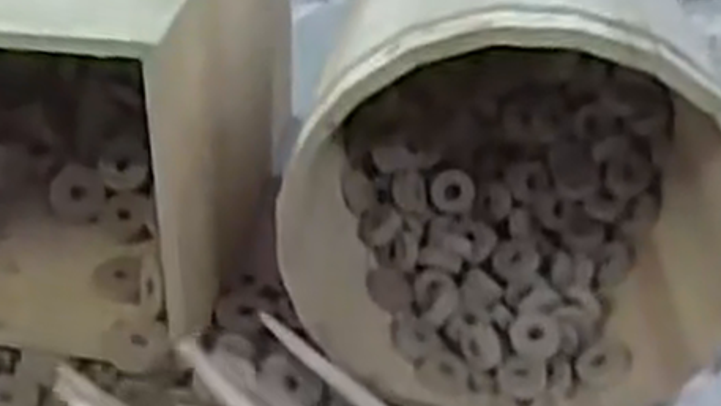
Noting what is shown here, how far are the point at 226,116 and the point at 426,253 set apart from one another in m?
0.14

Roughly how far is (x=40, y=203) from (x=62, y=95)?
7.1 centimetres

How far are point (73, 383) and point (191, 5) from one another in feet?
0.64

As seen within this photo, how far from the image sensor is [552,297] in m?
0.69

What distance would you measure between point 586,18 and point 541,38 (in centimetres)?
2.1

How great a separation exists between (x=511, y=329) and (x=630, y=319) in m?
0.06

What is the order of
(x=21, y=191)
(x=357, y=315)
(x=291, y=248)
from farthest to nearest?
(x=21, y=191)
(x=357, y=315)
(x=291, y=248)

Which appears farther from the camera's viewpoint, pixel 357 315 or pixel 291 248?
pixel 357 315

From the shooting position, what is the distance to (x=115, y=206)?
0.74 m

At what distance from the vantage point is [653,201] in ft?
2.37

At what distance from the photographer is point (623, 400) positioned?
0.65 metres

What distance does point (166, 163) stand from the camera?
1.964 feet

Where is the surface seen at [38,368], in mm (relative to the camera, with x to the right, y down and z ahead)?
(-177, 91, 668)

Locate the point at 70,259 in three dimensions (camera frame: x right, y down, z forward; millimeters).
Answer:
(-170, 33, 717)

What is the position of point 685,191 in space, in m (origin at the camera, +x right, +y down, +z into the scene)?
(0.178, -0.006, 0.706)

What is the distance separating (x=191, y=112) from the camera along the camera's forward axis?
0.62 metres

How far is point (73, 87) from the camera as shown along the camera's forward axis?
77.5 centimetres

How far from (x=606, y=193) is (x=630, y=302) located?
7.3 centimetres

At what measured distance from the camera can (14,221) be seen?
74.1cm

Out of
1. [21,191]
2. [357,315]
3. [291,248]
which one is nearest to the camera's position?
[291,248]

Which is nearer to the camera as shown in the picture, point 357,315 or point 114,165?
point 357,315

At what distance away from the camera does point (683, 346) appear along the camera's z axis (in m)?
0.63
